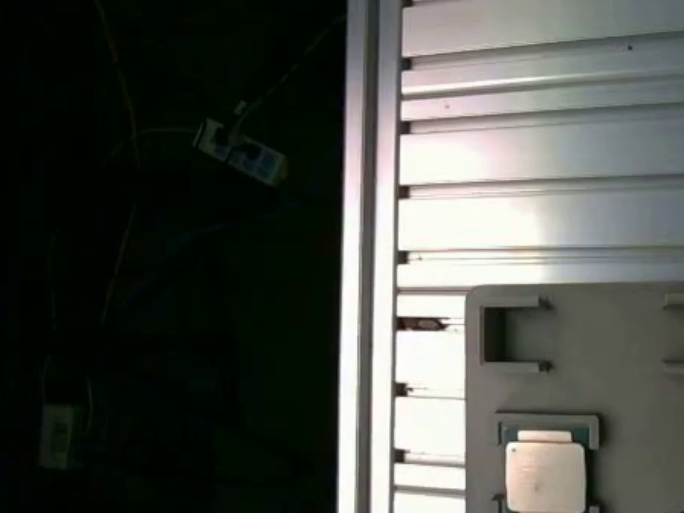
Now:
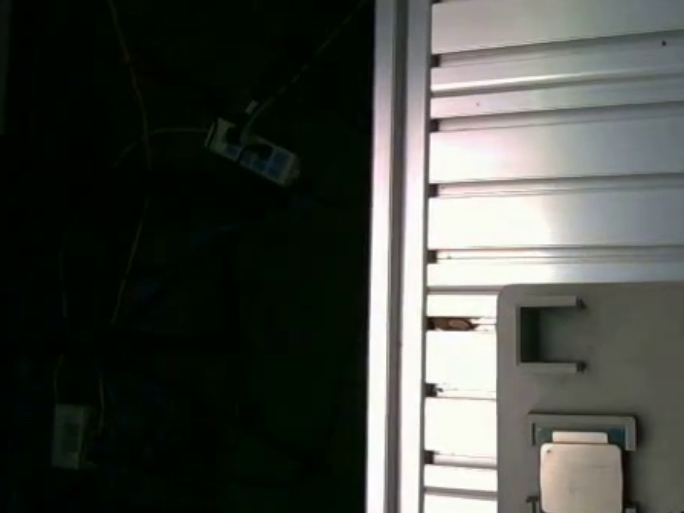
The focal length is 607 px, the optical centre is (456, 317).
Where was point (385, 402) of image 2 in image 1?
[356, 401]
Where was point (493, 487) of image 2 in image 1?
[462, 486]
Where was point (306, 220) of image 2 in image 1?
[294, 220]
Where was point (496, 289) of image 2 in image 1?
[466, 289]
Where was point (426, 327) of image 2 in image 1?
[396, 327]
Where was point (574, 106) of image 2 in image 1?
[542, 109]
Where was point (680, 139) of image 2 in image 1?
[644, 142]
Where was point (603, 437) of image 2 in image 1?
[567, 436]
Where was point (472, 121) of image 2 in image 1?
[444, 123]
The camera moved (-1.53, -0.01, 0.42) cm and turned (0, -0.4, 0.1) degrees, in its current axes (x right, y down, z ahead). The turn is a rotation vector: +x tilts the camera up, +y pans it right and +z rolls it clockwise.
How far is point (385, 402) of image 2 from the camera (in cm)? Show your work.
Same point in image 1: (356, 401)
Lens distortion: small
Without the rotation = (356, 401) rotated by (0, 0.4, -0.1) degrees = (360, 401)
Parallax in x = 360 - 385 = -25 px
Pixels from centre = 360 - 456 = -96 px
Depth = (focal length · move right - pixels from centre · move ahead) / parallax = (607 · (-1.53) - (-96) · 0.42) / (-25) = (-928.71 - (-40.32)) / (-25) = -888.39 / (-25) = 35.5 cm
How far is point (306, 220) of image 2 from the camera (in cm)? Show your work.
Same point in image 1: (294, 220)
Lens distortion: small
Without the rotation = (294, 220) rotated by (0, 0.4, -0.1) degrees = (298, 220)
Parallax in x = 298 - 306 = -8 px, too small to triangulate
Estimated depth ≈ 122.2 cm
